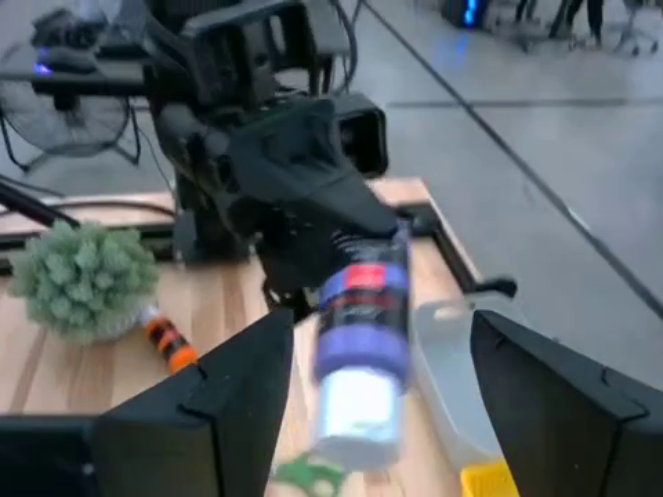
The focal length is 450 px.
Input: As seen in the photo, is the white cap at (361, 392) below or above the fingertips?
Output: below
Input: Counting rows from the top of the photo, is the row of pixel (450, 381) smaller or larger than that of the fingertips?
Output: larger
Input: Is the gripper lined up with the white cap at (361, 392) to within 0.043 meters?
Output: yes
